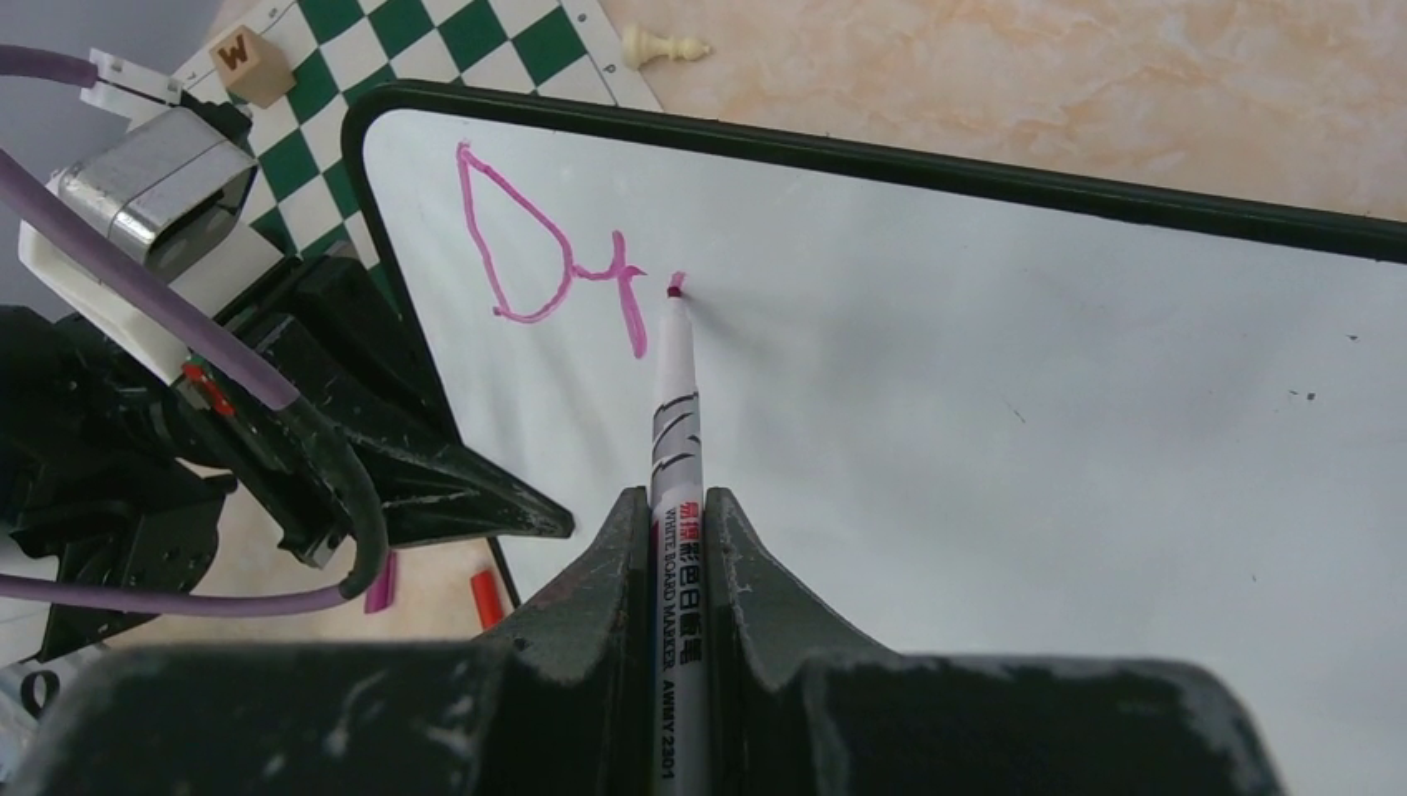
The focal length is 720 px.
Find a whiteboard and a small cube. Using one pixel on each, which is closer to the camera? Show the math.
Whiteboard: pixel (1057, 418), depth ≈ 17.0 cm
Small cube: pixel (251, 65), depth ≈ 43.4 cm
Depths: 17.0 < 43.4
Answer: whiteboard
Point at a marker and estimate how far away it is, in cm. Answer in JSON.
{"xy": [676, 456], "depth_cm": 13.6}
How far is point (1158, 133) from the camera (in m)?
0.344
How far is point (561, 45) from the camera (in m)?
0.419
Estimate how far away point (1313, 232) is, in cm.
12.0
